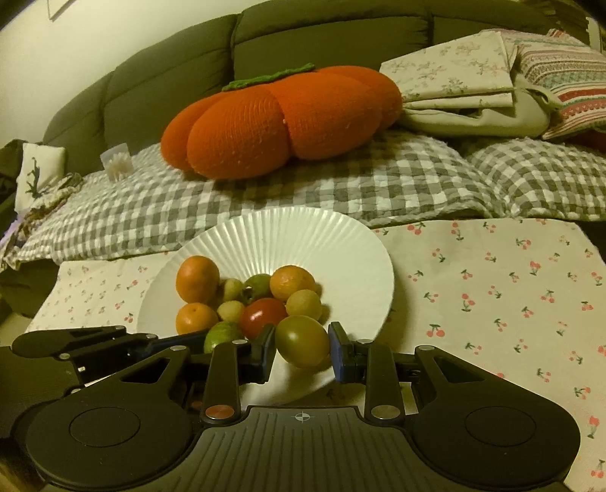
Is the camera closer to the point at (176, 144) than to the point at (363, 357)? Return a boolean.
false
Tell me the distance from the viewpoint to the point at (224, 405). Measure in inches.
2.4
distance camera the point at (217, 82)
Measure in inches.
27.2
